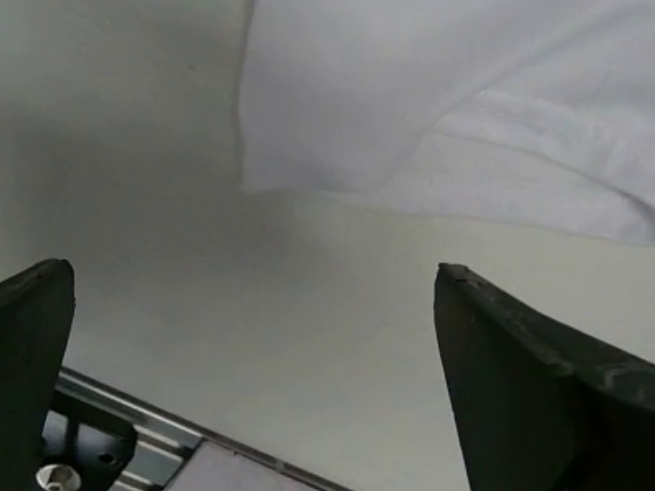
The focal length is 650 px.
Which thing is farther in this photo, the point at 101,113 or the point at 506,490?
the point at 101,113

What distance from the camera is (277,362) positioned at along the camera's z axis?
26.7 cm

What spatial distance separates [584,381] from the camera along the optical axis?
0.274 ft

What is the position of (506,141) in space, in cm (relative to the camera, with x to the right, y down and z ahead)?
(6.0, -3.5, 22.1)

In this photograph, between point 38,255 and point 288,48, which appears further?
point 38,255

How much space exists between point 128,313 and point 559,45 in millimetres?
180

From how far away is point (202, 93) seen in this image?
20.5 cm

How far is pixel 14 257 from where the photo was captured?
23.3 cm

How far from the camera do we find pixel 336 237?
0.778 ft

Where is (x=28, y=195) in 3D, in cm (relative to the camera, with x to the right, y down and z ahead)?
(-10.5, -1.7, 22.0)

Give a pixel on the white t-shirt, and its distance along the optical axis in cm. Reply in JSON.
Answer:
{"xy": [502, 15], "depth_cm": 19.9}

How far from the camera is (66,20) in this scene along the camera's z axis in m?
0.19

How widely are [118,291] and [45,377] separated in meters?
0.12

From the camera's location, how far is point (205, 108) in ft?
0.68

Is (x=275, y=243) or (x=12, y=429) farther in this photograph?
(x=275, y=243)

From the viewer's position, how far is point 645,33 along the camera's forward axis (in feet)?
0.67

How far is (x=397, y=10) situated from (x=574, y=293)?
131 millimetres

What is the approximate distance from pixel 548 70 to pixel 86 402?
0.22 m
